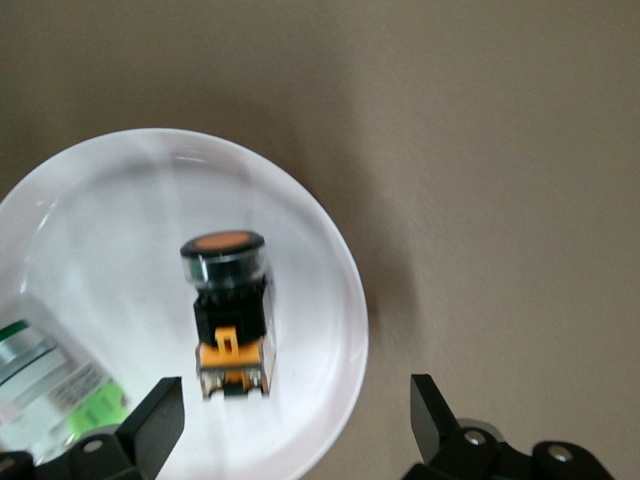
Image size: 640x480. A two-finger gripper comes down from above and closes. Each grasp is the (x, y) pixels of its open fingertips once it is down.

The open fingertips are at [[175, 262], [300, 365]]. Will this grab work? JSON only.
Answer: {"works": false, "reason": "slips"}

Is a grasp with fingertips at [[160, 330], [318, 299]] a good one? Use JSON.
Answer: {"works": true}

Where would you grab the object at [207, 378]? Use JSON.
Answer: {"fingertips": [[184, 307], [294, 305]]}

